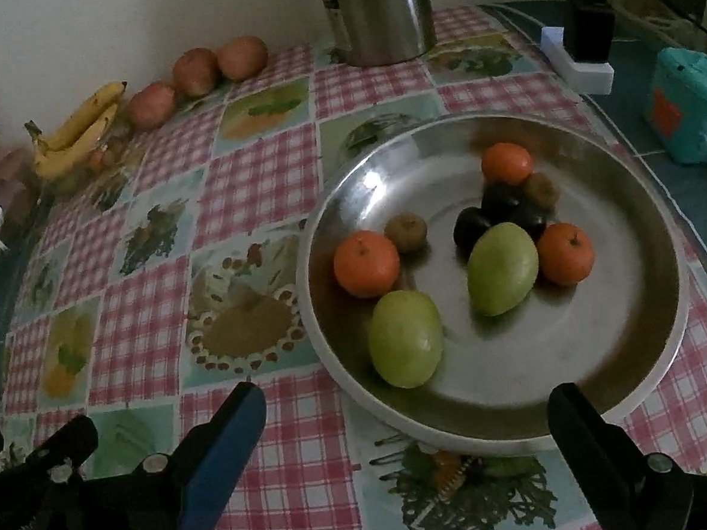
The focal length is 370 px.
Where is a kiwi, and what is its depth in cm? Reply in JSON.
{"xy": [407, 228], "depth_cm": 22.9}
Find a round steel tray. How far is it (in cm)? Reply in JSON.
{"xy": [610, 334], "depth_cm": 19.3}
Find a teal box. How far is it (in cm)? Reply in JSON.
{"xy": [697, 108], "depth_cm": 19.8}
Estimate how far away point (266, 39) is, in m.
0.450
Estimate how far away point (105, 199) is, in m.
0.369
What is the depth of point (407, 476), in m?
0.175
